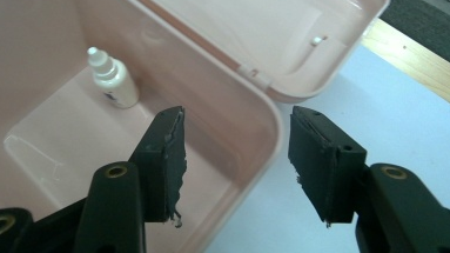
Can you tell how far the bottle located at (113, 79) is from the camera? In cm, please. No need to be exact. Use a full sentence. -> The distance from the camera to the bottle located at (113, 79) is 22cm.
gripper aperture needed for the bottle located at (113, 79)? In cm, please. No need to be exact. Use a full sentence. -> The span of the bottle located at (113, 79) from edge to edge is 3cm.
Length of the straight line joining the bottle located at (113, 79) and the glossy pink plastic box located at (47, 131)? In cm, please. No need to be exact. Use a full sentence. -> The direct distance between the bottle located at (113, 79) and the glossy pink plastic box located at (47, 131) works out to 10cm.
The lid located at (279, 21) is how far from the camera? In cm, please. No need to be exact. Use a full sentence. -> The depth at the lid located at (279, 21) is 21cm.
